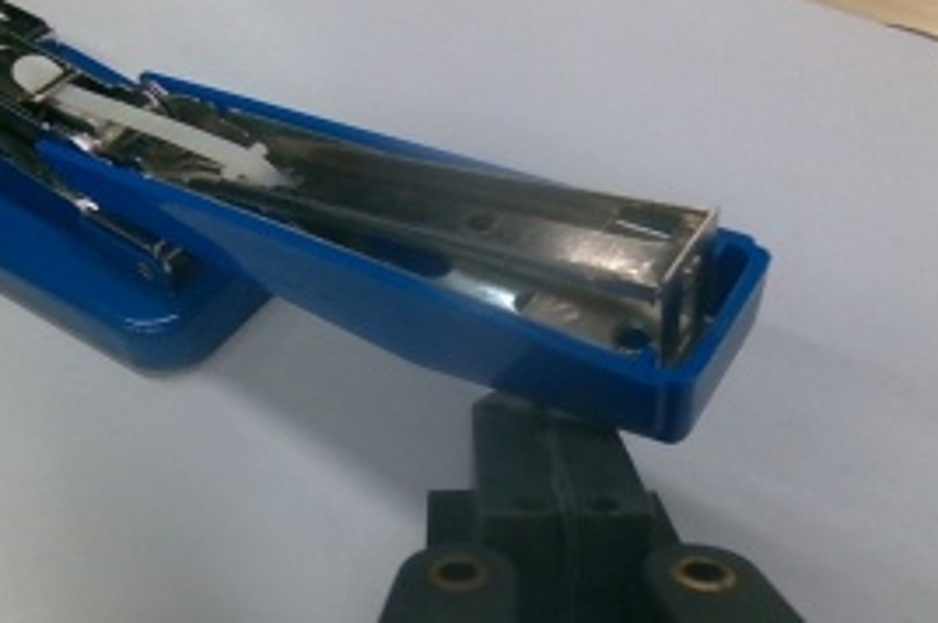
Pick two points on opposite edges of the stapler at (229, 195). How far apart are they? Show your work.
True size ≈ 4.7 cm
Edges: (178, 365), (257, 104)
Apparent size = √((257 - 178)² + (365 - 104)²) = 273 px
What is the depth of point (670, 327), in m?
0.076
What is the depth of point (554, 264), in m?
0.079
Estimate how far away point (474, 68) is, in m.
0.188
